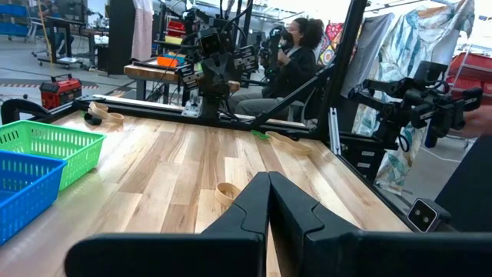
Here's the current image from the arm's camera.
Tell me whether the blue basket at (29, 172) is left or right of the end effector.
It's left for the blue basket at (29, 172).
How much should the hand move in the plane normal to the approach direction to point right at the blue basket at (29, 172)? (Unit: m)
Move 0.304 meters to the left and 0.098 meters down.
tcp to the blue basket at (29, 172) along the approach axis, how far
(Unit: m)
About 0.198 meters along the axis.
